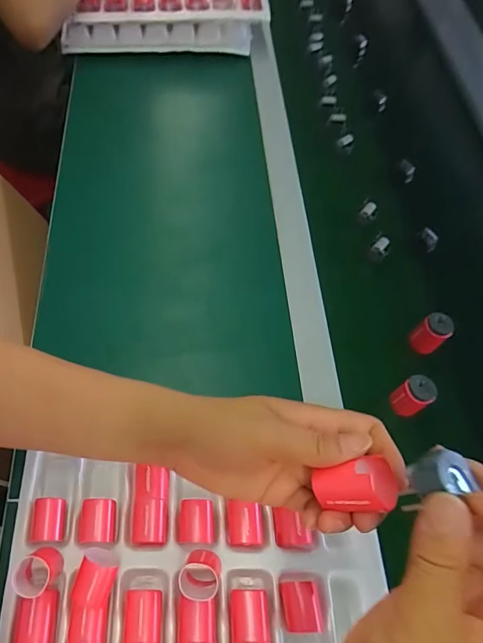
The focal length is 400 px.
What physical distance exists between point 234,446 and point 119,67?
28.16 inches

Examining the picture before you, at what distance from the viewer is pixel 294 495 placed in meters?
0.259

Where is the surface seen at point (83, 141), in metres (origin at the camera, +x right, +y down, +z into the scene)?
(-0.299, -0.320, 0.779)

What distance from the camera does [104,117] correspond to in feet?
2.482

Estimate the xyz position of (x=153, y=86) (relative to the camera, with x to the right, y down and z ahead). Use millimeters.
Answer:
(-153, -366, 718)

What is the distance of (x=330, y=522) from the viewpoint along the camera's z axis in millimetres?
230

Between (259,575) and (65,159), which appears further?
(65,159)

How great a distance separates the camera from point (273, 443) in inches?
9.01

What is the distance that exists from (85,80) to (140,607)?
0.798 m

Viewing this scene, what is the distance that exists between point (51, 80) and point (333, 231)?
0.649m

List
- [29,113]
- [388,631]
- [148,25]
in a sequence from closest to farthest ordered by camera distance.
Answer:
[388,631]
[148,25]
[29,113]

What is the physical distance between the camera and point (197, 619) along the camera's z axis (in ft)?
0.921

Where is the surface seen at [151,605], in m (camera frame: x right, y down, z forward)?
(-0.071, 0.229, 0.281)

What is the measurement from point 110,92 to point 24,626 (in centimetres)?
77.4

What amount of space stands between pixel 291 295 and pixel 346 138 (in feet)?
1.291

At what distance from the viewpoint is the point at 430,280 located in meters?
0.577

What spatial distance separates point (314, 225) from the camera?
62.4cm

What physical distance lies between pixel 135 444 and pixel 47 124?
2.879 ft

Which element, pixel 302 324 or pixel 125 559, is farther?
pixel 302 324

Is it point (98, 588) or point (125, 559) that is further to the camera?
point (125, 559)

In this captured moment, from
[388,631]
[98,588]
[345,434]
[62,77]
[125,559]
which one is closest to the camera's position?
[388,631]

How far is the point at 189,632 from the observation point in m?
0.274

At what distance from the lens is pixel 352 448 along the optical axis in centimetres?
23.4
